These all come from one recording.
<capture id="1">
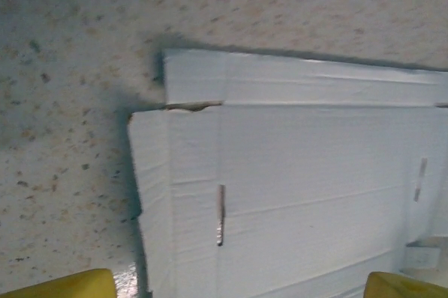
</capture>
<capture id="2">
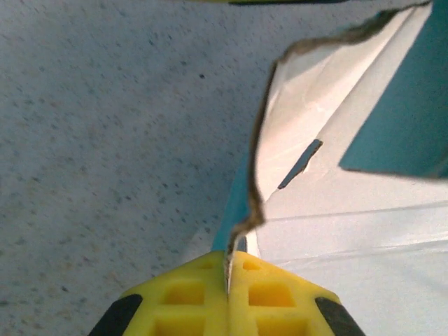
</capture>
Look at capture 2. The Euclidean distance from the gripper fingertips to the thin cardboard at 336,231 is 11 centimetres.
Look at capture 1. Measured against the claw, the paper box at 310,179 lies right.
